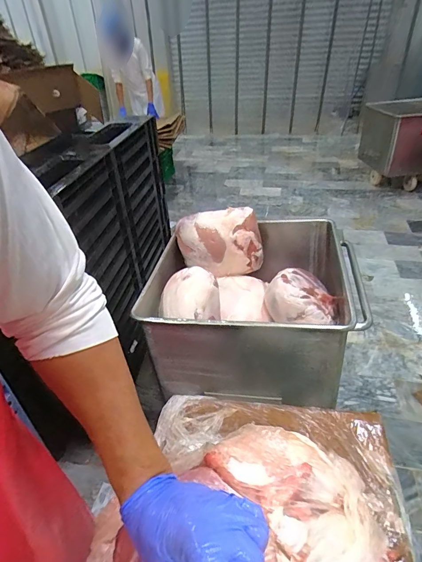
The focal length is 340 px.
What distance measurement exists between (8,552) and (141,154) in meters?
1.71

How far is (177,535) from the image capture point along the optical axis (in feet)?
0.97

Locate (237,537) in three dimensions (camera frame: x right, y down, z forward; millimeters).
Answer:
(23, 219, 294)

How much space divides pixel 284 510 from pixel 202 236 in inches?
41.63

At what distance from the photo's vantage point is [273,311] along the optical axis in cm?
120.0

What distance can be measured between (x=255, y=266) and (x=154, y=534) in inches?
44.66

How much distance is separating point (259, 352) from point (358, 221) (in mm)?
1981

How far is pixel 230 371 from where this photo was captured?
1096 mm

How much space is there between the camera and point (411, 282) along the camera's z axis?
1.97 m

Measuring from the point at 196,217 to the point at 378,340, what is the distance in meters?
1.07

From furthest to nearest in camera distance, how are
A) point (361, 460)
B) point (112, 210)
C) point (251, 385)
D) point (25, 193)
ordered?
point (112, 210), point (251, 385), point (361, 460), point (25, 193)

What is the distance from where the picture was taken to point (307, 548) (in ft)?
1.14

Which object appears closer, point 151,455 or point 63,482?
point 151,455

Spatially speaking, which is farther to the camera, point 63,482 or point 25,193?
point 63,482

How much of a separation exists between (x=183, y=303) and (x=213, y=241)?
298 mm

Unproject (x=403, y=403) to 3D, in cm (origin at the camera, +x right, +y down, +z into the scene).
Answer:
(78.3, 50.0, 140.6)

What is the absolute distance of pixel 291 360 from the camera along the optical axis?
101.1 cm

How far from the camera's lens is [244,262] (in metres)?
1.35

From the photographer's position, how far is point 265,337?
998mm

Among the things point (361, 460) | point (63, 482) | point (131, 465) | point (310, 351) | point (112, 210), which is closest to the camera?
point (131, 465)

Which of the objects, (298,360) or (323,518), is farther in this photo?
(298,360)

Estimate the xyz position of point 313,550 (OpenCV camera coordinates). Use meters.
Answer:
(0.101, 0.267, 0.340)

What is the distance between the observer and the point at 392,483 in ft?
1.69
